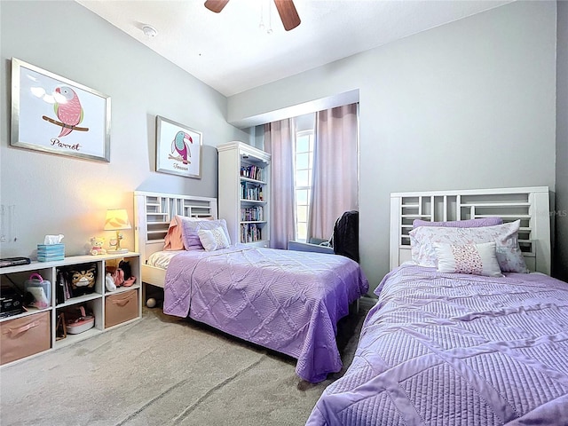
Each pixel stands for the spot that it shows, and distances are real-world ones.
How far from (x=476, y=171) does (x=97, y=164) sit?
11.6ft

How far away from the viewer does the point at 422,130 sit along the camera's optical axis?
246 cm

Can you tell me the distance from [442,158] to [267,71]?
7.59 ft

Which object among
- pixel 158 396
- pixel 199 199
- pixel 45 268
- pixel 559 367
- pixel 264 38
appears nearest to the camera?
pixel 559 367

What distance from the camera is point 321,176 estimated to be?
3.59 metres

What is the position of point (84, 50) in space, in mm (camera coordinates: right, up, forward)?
(-1833, 1498, 2244)

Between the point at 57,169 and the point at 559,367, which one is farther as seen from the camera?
the point at 57,169

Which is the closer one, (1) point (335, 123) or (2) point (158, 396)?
(2) point (158, 396)

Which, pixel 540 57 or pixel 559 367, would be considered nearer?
pixel 559 367

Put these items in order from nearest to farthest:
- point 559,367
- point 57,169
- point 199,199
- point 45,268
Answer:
point 559,367, point 45,268, point 57,169, point 199,199

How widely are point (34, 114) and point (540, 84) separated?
4104 millimetres

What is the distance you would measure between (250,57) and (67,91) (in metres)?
1.84

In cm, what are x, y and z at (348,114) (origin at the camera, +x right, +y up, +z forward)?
(89, 137, 337)

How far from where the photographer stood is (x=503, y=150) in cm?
213

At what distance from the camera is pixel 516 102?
2096mm

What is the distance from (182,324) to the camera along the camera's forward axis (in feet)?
7.27

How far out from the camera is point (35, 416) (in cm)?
118

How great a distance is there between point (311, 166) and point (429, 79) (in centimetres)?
181

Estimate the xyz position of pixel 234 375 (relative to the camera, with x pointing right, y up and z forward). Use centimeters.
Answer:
(-31, -101, 151)

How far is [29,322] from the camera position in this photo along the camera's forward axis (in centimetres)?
165

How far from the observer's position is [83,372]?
152cm

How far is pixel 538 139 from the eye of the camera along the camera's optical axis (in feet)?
6.64

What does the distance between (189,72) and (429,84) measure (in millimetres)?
2871
